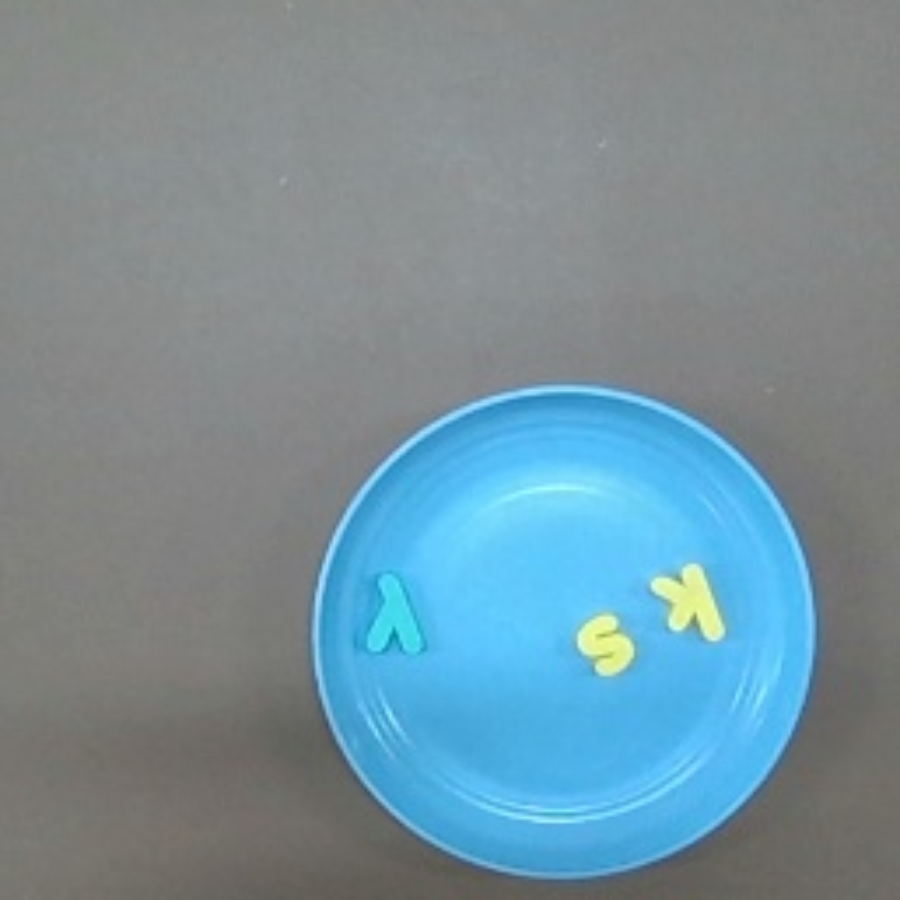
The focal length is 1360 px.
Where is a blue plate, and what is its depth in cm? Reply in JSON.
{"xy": [569, 586], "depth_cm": 55.0}
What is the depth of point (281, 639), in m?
0.56
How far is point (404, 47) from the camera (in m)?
0.52
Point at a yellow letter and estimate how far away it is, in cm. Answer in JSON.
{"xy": [607, 646], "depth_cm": 55.2}
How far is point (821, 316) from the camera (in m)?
0.54
